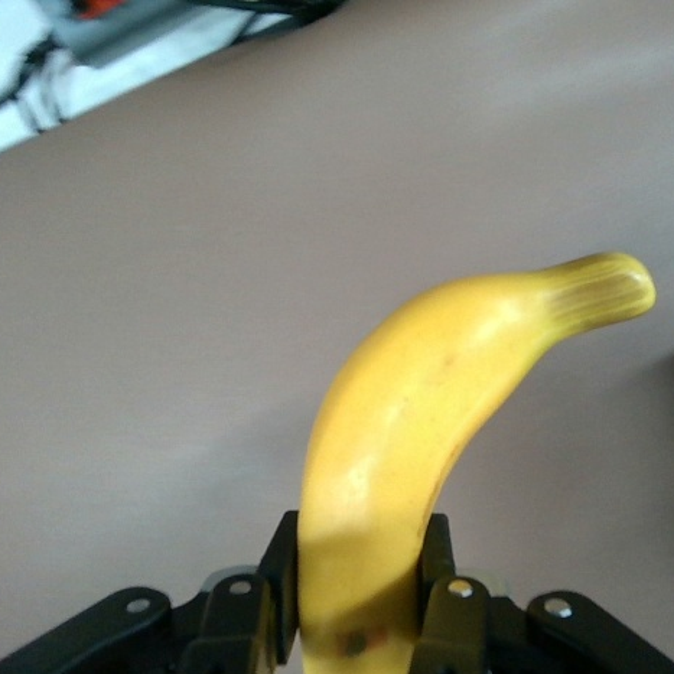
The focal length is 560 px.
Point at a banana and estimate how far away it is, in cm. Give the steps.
Position in the image: (425, 381)
Opposite edges: (301, 638), (539, 270)
Size in the image = sqrt((539 - 301)^2 + (638 - 270)^2) = 438 px
Real size ≈ 11.0 cm
Distance from the camera = focal length * real size / size in the image = 560 * 11.0 / 438 = 14.1 cm
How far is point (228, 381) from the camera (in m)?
0.32
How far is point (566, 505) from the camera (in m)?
0.32
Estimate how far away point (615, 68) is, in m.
0.33
